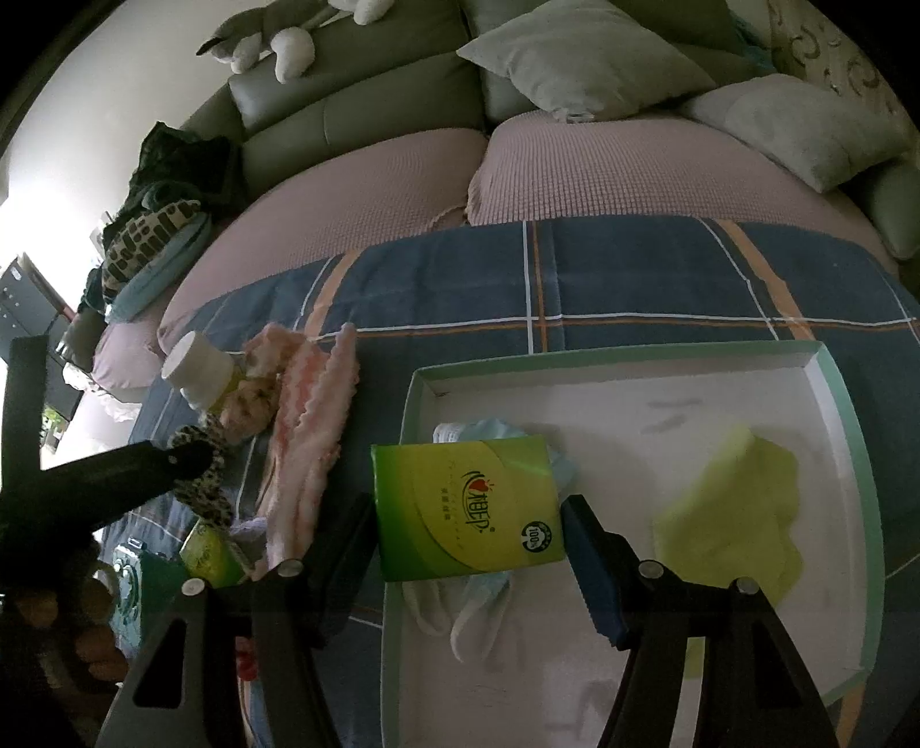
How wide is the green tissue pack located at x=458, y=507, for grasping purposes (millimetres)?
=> Maybe 58 millimetres.
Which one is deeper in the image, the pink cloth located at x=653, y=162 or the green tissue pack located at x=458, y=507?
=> That's the pink cloth.
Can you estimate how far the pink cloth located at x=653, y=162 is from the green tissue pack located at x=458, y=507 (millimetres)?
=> I get 511 millimetres.
